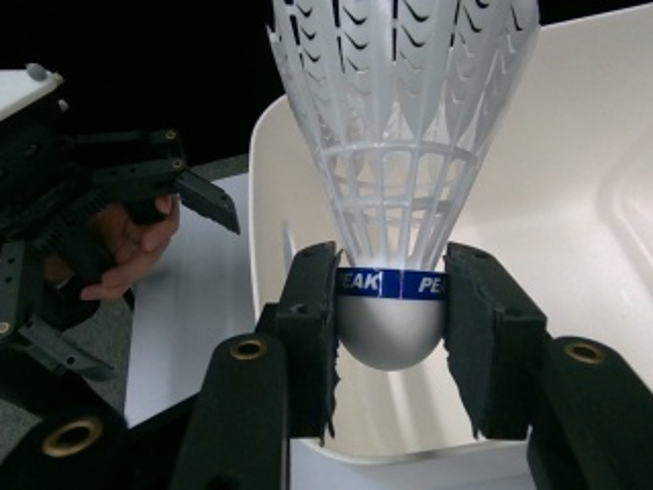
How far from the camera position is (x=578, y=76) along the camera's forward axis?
0.242 m

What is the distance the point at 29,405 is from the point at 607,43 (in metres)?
0.523

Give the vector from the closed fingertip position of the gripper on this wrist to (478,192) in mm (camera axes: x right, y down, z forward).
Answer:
(90, -42, 187)

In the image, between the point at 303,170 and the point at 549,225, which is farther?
the point at 549,225

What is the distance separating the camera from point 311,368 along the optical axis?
0.238 feet

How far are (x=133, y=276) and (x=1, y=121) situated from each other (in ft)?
0.386

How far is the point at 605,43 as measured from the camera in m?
0.229

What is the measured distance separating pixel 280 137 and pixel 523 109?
5.65 inches

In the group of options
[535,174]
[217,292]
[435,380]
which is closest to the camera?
[435,380]

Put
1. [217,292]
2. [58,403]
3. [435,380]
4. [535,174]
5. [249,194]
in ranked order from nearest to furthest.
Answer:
1. [249,194]
2. [435,380]
3. [535,174]
4. [217,292]
5. [58,403]

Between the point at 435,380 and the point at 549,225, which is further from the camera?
the point at 549,225

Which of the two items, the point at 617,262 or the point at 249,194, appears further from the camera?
the point at 617,262

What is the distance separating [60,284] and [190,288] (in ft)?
0.288

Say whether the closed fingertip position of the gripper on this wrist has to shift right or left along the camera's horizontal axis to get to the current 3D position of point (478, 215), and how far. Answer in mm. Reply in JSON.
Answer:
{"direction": "right", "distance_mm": 96}

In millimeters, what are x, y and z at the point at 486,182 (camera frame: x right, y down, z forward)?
(108, -42, 293)

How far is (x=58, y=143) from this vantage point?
231 millimetres

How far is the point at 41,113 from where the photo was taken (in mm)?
217

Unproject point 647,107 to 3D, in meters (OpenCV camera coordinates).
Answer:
(0.198, -0.085, 0.262)

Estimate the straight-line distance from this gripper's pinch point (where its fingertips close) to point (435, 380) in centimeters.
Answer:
18.4

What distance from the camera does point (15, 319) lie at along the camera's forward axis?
191mm

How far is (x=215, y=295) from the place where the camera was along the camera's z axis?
1.109ft

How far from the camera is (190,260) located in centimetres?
35.9

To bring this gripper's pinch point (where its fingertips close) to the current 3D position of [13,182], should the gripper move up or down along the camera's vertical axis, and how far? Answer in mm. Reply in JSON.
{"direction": "up", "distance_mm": 36}

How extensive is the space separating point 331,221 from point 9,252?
169 mm

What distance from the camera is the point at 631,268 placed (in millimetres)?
282

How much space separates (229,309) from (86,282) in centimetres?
9.4

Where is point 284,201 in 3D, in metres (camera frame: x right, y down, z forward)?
(-0.021, -0.022, 0.228)
